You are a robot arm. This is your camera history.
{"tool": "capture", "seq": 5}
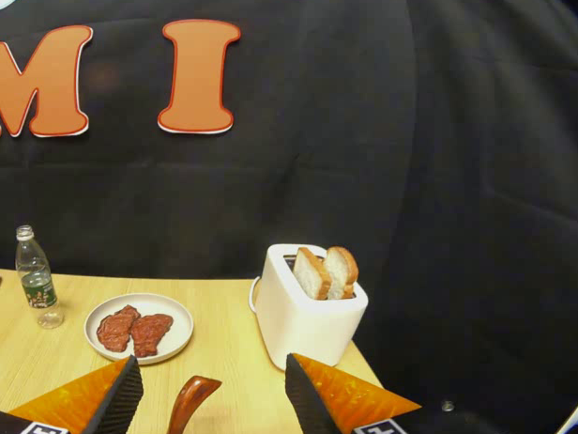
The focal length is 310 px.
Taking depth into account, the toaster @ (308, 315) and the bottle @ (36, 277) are 45 centimeters apart.
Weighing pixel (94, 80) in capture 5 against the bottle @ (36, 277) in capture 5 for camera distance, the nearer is the bottle @ (36, 277) in capture 5.
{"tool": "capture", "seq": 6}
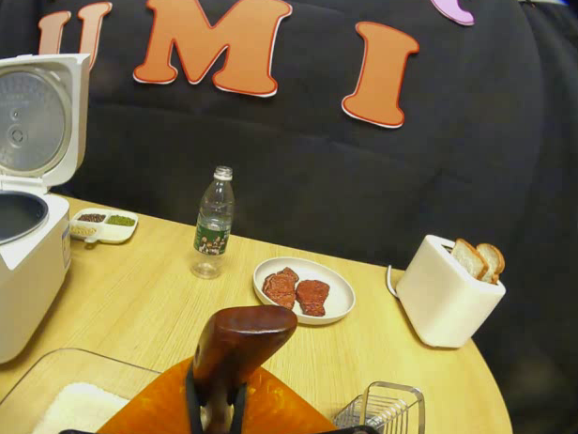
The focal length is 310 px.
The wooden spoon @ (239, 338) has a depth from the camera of 8 centimeters.
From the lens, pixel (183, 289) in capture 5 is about 64 centimeters away.
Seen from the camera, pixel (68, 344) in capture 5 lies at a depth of 38 centimeters.
